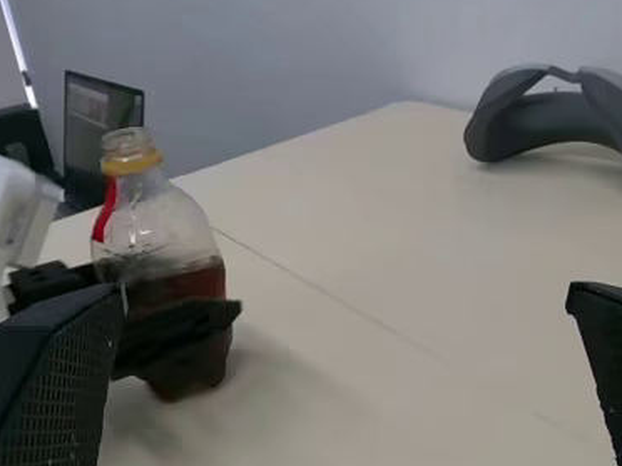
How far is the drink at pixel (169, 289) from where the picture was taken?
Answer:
34.4 centimeters
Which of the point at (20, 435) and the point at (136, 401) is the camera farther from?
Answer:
the point at (136, 401)
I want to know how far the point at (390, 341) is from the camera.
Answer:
39.7 centimeters
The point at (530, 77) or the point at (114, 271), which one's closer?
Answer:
the point at (114, 271)
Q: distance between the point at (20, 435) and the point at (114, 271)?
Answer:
27.8 centimeters
